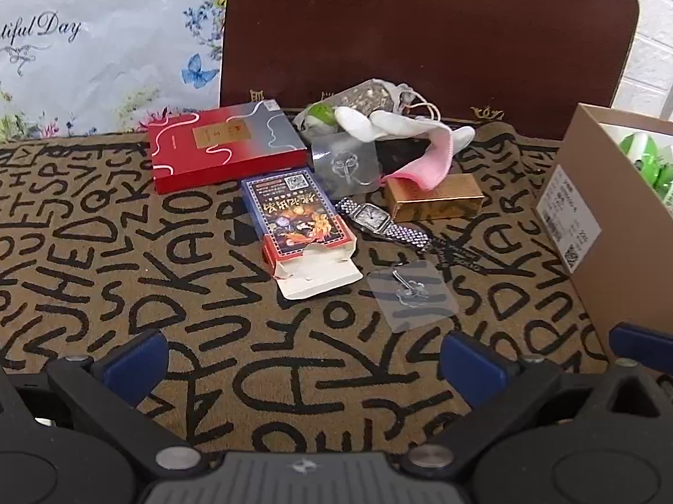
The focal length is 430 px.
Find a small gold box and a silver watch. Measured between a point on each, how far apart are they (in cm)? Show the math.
Small gold box: pixel (455, 199), depth ≈ 33.8 cm
Silver watch: pixel (369, 217), depth ≈ 34.7 cm
Offset in the image plane ≈ 7.4 cm
Depth offset = 34.7 - 33.8 = 0.9 cm
Total distance = √(offset in the image plane² + depth offset²) = √(7.4² + 0.9²) = 7.5 cm
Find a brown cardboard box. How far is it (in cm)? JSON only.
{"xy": [642, 271], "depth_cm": 22.5}
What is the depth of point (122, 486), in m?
0.05
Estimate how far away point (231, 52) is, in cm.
40.7
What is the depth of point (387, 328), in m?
0.28
